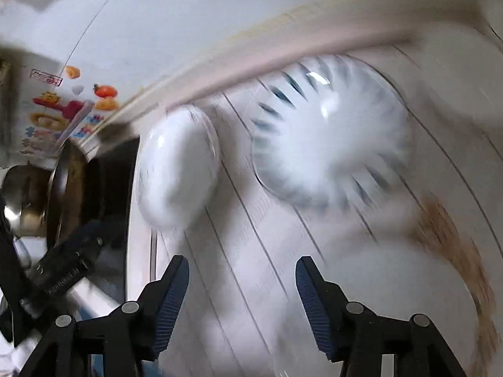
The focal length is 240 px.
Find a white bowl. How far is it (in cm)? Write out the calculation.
Location: (176, 168)
Opposite edges: (171, 229), (187, 104)
Size in the image = √((187 - 171)² + (229 - 104)²) = 126 px
Real size ≈ 21.1 cm
Depth = focal length · real size / size in the image = 240 · 21.1 / 126 = 40.2 cm
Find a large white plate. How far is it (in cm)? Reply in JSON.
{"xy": [371, 285], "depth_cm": 20.5}
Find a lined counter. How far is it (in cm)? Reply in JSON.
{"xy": [243, 230], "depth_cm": 31.0}
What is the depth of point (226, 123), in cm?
36.3
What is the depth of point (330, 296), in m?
0.079
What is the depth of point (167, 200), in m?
0.391
